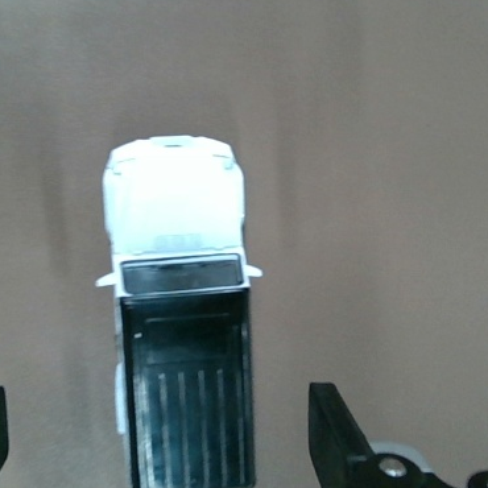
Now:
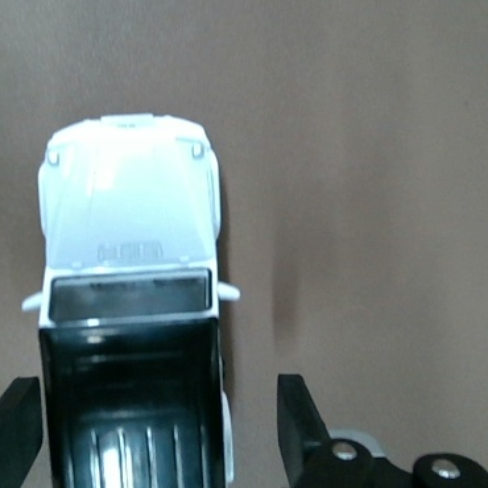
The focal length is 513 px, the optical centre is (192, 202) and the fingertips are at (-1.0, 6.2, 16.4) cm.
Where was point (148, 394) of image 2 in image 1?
[198, 345]
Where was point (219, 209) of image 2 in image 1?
[243, 208]
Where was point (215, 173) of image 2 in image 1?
[240, 181]
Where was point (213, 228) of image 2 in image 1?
[240, 224]
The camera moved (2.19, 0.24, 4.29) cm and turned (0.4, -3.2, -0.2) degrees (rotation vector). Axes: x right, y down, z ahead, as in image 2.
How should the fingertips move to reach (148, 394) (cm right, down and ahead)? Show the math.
Same point in image 1: (198, 345)
Lens distortion: small
With the camera's turn undone = (198, 345) rotated by (-0.4, 3.2, 0.2) degrees = (226, 349)
Parallax in x = 226 − 148 = 78 px
Pixels from centre = 226 − 192 = 34 px
Depth = (focal length × move right − pixels from centre × move ahead) / parallax = (513 × 2.19 − 34 × 4.29) / 78 = (1123.47 − 145.86) / 78 = 977.61 / 78 = 12.5 cm
Right of the camera = (x − centre x) × depth / focal length = (148 − 192) × 12.5 / 513 = -1.1 cm
Down from the camera = (y − centre y) × depth / focal length = (394 − 202) × 12.5 / 513 = 4.7 cm
From the fingertips = (right, down, depth) − fingertips = (-1.1, 4.7, 12.5) − (-1.0, 6.2, 16.4) = (-0.1, -1.5, -3.9) cm
If I closed now, would that point be between the fingertips? no
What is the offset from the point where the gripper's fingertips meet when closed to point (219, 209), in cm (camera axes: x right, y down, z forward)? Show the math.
Same point in image 1: (243, 208)
Lens distortion: small
With the camera's turn undone = (243, 208) rotated by (-0.4, 3.2, 0.2) degrees = (272, 212)
Parallax in x = 272 − 219 = 53 px
Pixels from centre = 272 − 192 = 80 px
Depth = (focal length × move right − pixels from centre × move ahead) / parallax = (513 × 2.19 − 80 × 4.29) / 53 = (1123.47 − 343.2) / 53 = 780.27 / 53 = 14.7 cm
Right of the camera = (x − centre x) × depth / focal length = (219 − 192) × 14.7 / 513 = 0.8 cm
Down from the camera = (y − centre y) × depth / focal length = (209 − 202) × 14.7 / 513 = 0.2 cm
From the fingertips = (right, down, depth) − fingertips = (0.8, 0.2, 14.7) − (-1.0, 6.2, 16.4) = (1.8, -6.0, -1.7) cm
If I closed now, would that point be between the fingertips? no
